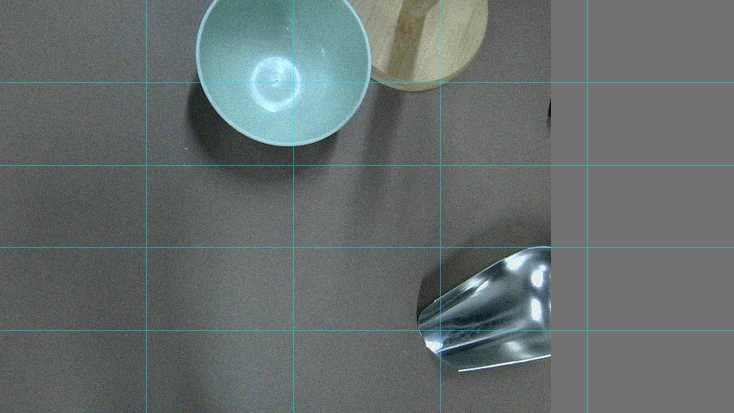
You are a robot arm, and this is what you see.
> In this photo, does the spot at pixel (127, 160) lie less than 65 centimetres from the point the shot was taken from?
yes
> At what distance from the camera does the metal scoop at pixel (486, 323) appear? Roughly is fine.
around 36 centimetres
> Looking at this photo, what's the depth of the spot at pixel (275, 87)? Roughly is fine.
around 35 centimetres
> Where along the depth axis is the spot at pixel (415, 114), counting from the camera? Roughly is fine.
around 37 centimetres
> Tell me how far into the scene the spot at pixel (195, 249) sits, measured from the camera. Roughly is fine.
around 34 centimetres
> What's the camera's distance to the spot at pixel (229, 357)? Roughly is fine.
around 35 centimetres
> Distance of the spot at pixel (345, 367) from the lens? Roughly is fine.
around 36 centimetres
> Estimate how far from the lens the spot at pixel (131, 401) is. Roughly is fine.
around 33 centimetres
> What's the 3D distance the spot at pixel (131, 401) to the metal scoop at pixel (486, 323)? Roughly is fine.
around 32 centimetres
